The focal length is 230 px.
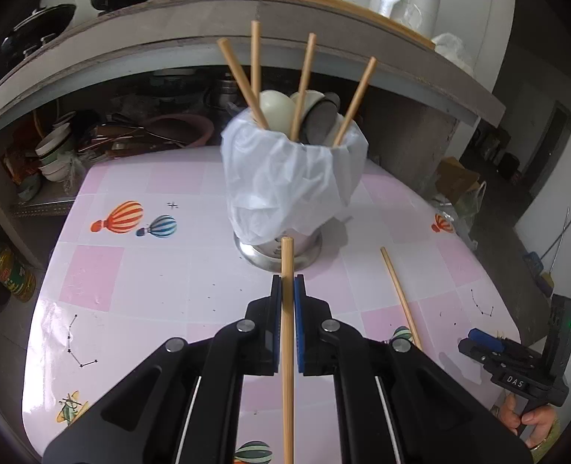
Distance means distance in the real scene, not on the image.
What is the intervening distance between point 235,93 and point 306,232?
653mm

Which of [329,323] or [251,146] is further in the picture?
[251,146]

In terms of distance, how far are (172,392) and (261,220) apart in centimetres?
17.4

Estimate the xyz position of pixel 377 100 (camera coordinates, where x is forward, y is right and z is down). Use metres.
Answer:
(0.544, 0.265, -0.380)

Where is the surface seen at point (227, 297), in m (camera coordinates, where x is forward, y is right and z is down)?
(0.244, -0.066, 0.074)

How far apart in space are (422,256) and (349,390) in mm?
355

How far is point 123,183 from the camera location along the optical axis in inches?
12.43

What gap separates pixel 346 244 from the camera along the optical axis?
1.059 ft

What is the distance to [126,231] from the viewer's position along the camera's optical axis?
10.71 inches

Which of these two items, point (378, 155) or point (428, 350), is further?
point (378, 155)

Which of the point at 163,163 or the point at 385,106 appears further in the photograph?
the point at 385,106

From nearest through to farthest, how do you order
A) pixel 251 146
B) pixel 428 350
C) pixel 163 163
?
pixel 251 146 → pixel 428 350 → pixel 163 163

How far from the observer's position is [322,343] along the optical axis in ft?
0.237

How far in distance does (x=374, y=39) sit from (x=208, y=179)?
349 mm

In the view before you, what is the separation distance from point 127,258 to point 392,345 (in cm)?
30.5

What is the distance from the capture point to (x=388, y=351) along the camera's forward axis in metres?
0.064

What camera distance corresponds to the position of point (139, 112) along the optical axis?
0.528m

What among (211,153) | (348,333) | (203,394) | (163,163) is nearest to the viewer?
(203,394)

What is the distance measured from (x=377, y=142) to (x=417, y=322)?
506mm

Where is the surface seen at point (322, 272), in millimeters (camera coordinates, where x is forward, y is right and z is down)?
(286, 47, 52)

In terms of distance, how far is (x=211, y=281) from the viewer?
0.832 feet

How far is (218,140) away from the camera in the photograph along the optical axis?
0.519 meters

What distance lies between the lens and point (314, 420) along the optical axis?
0.166 meters
